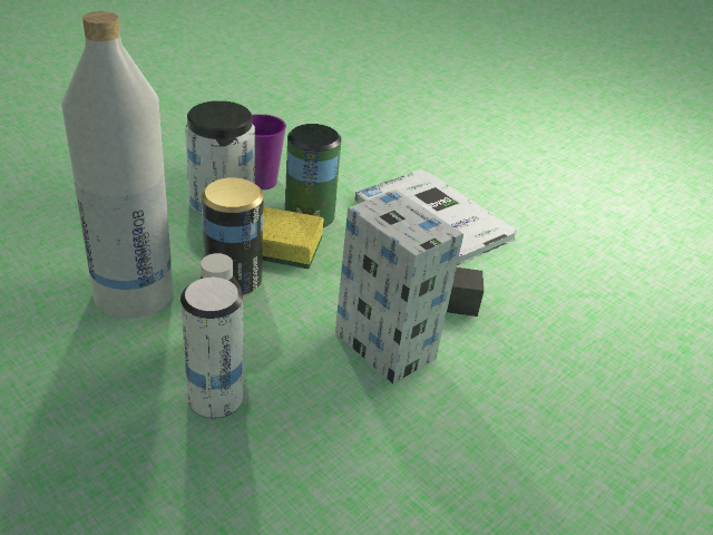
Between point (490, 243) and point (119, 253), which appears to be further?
point (490, 243)

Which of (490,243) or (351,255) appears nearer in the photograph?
(351,255)

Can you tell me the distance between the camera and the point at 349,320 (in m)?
0.762

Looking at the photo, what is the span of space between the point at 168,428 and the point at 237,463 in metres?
0.076

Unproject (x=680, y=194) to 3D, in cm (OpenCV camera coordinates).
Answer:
(47.4, -10.7, 110.1)

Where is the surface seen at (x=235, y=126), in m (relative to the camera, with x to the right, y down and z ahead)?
(-0.145, -0.169, 0.872)

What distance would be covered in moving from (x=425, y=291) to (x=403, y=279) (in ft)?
0.100

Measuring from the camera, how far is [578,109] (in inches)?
51.49

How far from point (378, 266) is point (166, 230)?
23.3 cm

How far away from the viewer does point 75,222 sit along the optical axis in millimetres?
909

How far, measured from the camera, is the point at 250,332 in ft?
2.564

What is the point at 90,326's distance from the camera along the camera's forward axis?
2.513ft

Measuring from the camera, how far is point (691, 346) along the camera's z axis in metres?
0.833

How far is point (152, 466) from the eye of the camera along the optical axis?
636 mm

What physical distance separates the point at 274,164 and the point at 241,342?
1.304ft

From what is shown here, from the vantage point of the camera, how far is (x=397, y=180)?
1036 mm

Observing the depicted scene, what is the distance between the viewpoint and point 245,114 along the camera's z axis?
89.9 cm

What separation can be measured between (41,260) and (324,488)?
1.470 feet

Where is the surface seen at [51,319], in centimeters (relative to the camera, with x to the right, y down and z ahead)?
(-32.6, 5.5, 76.8)

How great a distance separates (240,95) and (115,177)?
603 millimetres
